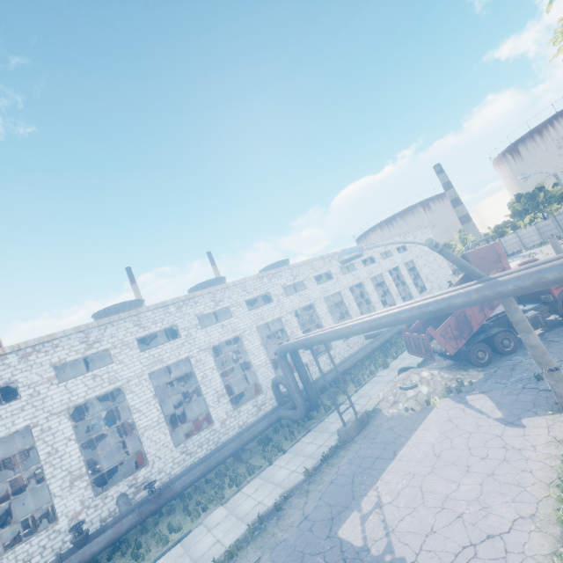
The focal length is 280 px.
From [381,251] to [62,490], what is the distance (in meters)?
38.4

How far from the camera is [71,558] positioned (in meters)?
11.5

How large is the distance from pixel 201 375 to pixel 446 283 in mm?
42322

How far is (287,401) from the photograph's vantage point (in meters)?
20.0

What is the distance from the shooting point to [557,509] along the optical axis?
6352 millimetres

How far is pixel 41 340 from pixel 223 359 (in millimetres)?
25577

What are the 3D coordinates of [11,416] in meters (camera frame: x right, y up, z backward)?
(-14.25, -7.14, -14.88)

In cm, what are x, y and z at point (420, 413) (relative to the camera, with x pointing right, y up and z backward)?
(663, -629, -1338)

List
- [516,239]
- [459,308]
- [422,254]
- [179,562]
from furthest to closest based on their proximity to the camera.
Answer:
[516,239] > [422,254] > [179,562] > [459,308]

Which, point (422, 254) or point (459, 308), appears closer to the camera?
point (459, 308)

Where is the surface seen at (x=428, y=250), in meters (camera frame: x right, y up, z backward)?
(24.59, 5.21, -46.97)

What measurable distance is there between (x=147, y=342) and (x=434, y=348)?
31321 mm

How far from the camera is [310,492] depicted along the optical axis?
1123 cm

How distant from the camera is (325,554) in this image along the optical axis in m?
8.22

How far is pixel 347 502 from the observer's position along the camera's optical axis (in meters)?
9.83

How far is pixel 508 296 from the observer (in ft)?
24.8

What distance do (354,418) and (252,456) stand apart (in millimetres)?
6756

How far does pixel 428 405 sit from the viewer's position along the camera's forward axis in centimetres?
1365

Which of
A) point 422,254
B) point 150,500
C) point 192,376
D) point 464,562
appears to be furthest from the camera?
point 422,254

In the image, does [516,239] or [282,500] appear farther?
[516,239]

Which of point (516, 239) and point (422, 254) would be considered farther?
point (516, 239)

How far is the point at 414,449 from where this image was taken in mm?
11094

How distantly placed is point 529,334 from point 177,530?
16.2m
